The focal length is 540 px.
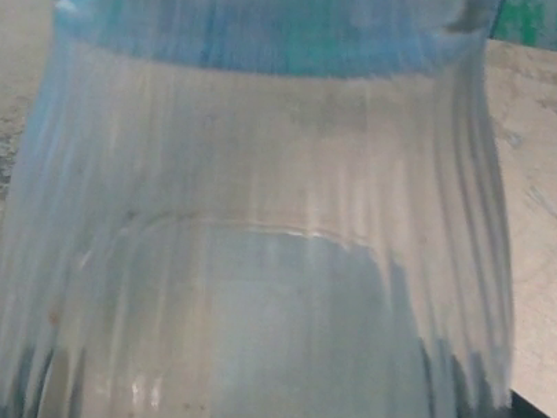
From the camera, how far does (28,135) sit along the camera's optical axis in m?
0.354

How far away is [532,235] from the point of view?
1.055 ft

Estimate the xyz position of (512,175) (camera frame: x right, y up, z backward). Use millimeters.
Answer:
(154, 23, -365)

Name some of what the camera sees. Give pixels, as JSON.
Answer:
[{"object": "plain bottle", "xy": [250, 307]}]

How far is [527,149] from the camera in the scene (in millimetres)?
390

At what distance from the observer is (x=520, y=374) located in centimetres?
25.0

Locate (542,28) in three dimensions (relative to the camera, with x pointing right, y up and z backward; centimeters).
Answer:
(27.6, 19.0, -57.2)

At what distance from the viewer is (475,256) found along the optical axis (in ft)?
0.964

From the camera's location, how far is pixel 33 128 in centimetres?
35.9

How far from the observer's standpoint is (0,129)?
0.357m

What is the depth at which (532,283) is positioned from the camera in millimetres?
292
